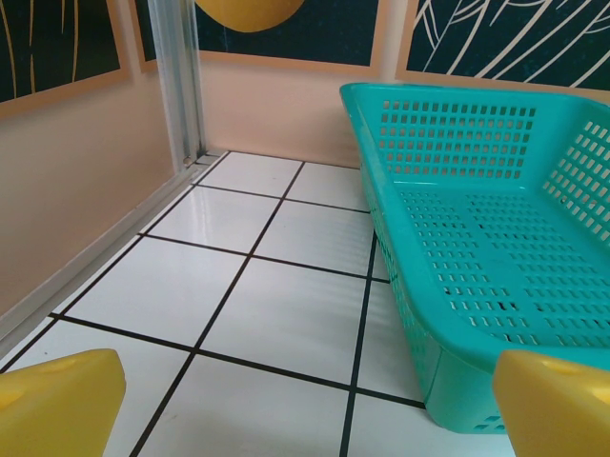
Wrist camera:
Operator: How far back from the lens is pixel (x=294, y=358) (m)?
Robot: 0.234
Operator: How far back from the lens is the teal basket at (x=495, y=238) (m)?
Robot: 0.348
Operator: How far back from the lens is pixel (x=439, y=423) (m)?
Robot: 0.196
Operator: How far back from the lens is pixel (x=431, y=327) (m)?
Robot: 0.124
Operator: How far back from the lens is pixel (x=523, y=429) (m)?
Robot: 0.083
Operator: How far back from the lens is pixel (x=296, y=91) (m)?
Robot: 0.474
